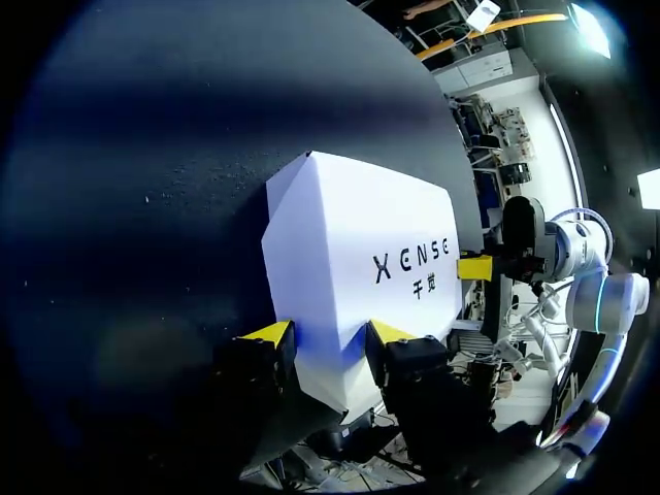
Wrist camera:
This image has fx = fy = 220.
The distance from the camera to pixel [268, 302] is 0.117 m.
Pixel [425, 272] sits 0.160 m from the camera.
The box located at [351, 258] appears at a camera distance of 0.107 m.
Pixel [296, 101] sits 0.144 m from the camera.
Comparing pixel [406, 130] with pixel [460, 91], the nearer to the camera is pixel [406, 130].
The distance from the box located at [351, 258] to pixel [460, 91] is 4.958 m.
